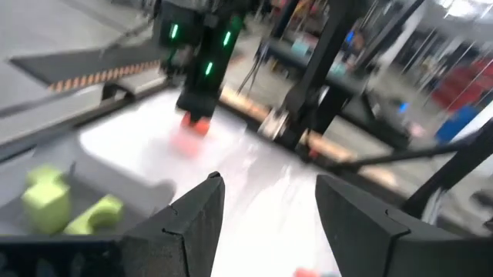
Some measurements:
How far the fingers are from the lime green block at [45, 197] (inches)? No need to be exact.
12 inches.
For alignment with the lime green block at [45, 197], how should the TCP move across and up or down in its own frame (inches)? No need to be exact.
9 inches left; 4 inches down.
